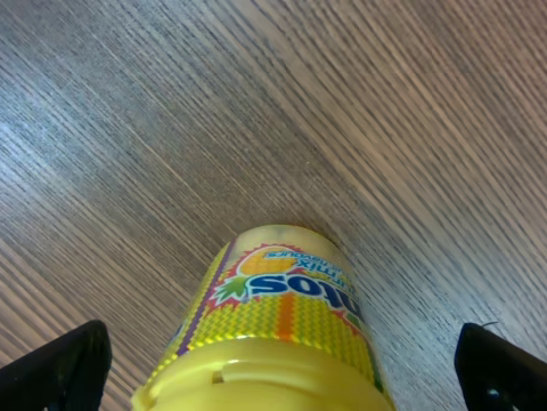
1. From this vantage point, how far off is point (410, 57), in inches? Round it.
About 5 in
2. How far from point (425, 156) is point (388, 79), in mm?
About 31 mm
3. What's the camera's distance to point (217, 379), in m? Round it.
About 0.07 m
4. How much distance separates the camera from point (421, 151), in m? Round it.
About 0.13 m
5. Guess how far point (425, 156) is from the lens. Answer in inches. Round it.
About 5 in
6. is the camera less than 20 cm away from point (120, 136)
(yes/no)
Yes
